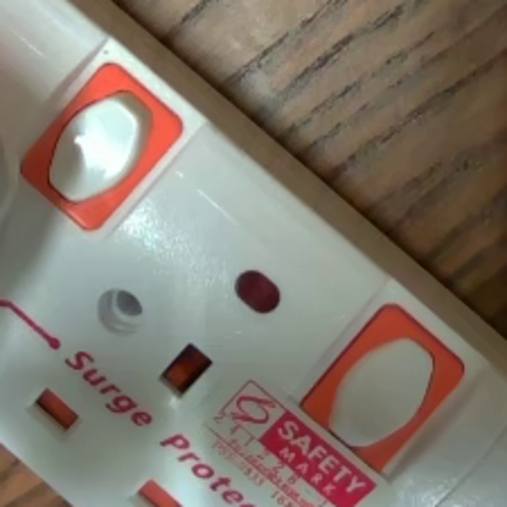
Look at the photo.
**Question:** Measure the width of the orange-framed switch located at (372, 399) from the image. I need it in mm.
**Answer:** 20mm, roughly.

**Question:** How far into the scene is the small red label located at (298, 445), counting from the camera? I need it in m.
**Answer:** The depth is 0.11m.

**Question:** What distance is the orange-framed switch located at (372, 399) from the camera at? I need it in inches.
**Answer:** Estimated at 4in.

